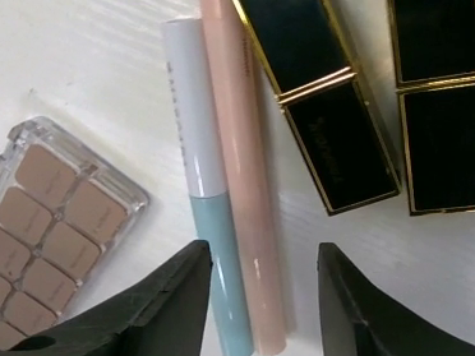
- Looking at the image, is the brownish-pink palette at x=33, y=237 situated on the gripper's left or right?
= left
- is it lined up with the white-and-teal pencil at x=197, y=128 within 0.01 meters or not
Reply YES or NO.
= NO
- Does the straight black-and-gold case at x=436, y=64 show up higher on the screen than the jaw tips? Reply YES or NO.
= YES
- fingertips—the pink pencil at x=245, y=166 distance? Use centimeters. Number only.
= 3.0
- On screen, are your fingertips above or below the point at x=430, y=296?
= above
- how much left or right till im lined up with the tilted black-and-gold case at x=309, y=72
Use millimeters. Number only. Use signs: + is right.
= +13
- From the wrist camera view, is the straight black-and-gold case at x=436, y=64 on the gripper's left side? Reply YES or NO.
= NO
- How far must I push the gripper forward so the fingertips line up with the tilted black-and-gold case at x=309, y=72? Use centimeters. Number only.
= 2.7
